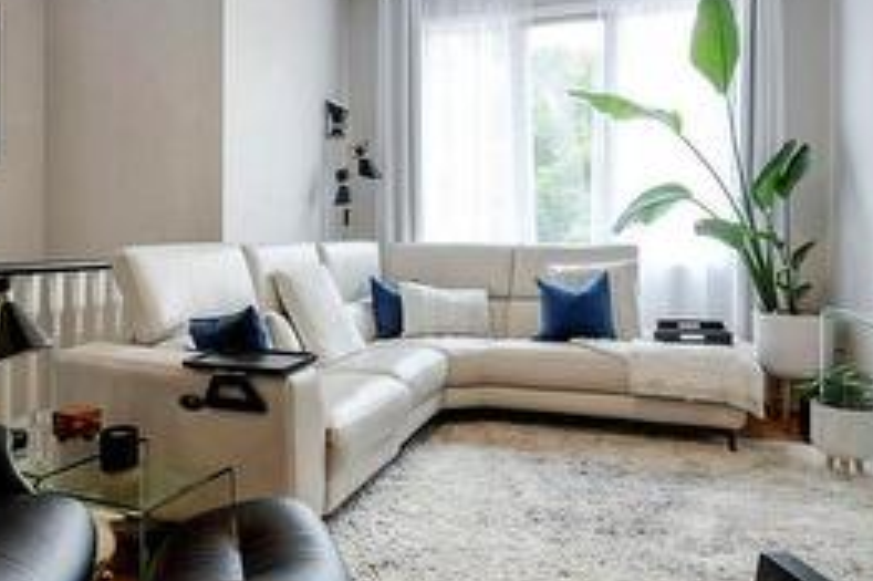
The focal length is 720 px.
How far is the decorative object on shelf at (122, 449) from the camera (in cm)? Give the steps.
Endpoints: (119, 424), (119, 474)
Physical size ≈ 13.3 cm
Apparent size = 474 − 424 = 50 px
Depth = focal length × physical size ÷ apparent size = 720 × 13.3 ÷ 50 = 191.5 cm
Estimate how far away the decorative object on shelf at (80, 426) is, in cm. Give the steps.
Endpoints: (51, 424), (103, 424)
Physical size ≈ 15.0 cm
Apparent size = 103 − 51 = 52 px
Depth = focal length × physical size ÷ apparent size = 720 × 15.0 ÷ 52 = 207.7 cm
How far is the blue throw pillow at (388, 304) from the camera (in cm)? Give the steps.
Endpoints: (384, 278), (388, 339)
Physical size ≈ 33.2 cm
Apparent size = √((388 − 384)² + (339 − 278)²) = 61 px
Depth = focal length × physical size ÷ apparent size = 720 × 33.2 ÷ 61 = 391.9 cm
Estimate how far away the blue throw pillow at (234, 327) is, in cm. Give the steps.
Endpoints: (190, 343), (267, 326)
Physical size ≈ 26.6 cm
Apparent size = √((267 − 190)² + (343 − 326)²) = 79 px
Depth = focal length × physical size ÷ apparent size = 720 × 26.6 ÷ 79 = 242.4 cm
